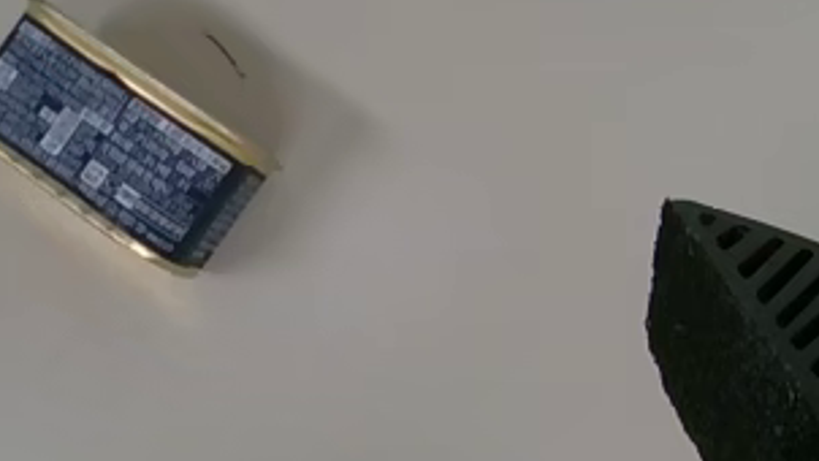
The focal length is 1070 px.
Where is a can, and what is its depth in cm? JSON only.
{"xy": [115, 139], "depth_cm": 33.9}
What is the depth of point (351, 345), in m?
0.38
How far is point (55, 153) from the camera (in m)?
0.34
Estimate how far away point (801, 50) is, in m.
0.37
